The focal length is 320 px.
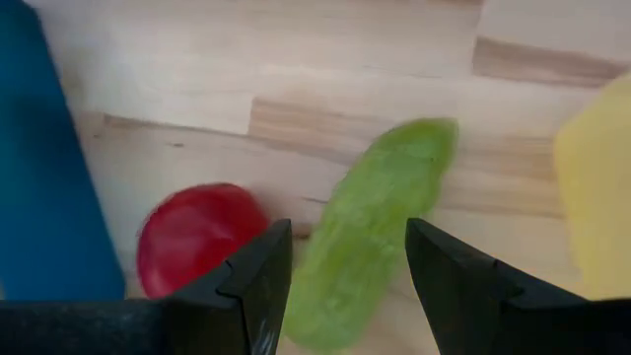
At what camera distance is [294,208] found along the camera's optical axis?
185 mm

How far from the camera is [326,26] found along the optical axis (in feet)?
0.59

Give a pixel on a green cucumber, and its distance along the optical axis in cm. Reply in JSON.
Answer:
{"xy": [370, 237], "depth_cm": 14.6}

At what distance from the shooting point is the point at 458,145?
0.533 feet

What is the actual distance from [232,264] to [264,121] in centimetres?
12.9

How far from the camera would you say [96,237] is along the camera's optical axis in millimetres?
211

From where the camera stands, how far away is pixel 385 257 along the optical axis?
149 mm

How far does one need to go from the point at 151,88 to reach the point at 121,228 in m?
0.10

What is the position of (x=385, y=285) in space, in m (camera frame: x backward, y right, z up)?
(-0.156, 0.034, -0.052)

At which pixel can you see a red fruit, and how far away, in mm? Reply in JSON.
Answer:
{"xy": [198, 242], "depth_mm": 147}

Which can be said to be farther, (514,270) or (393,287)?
(393,287)

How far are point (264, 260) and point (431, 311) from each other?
0.157 feet

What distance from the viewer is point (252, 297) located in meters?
0.07

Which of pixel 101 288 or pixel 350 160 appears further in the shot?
pixel 101 288

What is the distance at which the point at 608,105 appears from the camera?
5.73 inches

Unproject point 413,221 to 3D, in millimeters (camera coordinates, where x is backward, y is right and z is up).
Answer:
(-103, 31, -14)

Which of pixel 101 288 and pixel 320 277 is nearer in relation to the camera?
pixel 320 277

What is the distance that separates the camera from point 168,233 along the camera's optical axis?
0.491ft

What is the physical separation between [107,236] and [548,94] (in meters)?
0.28
